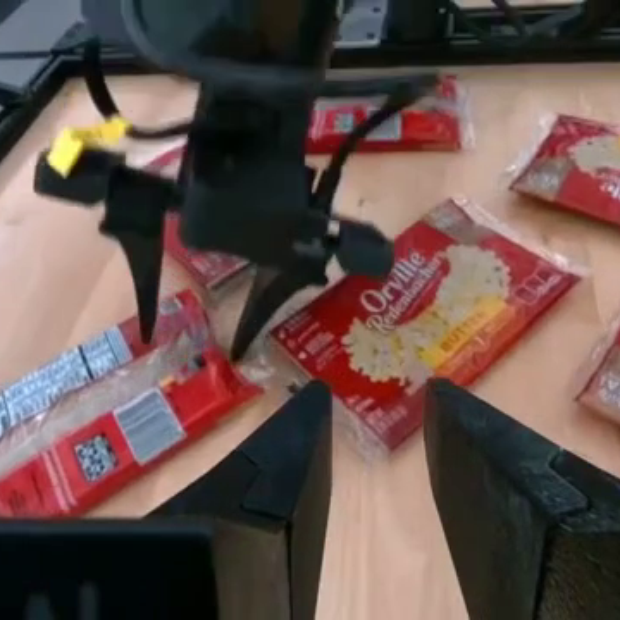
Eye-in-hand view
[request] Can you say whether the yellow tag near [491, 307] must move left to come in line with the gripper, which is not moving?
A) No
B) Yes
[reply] B)
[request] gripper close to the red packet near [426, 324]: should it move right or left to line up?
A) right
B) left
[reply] A)
